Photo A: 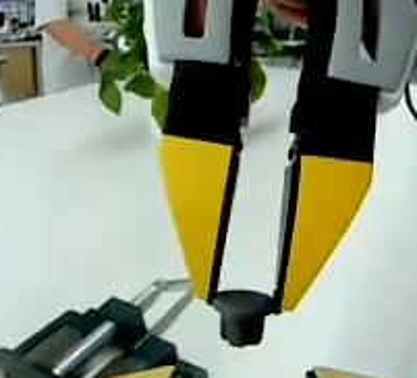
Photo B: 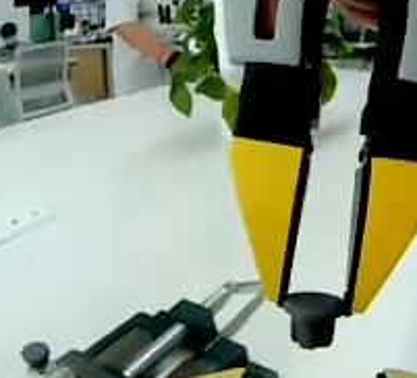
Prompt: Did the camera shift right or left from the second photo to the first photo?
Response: Right

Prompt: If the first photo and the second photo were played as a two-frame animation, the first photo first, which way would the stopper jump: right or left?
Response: Right

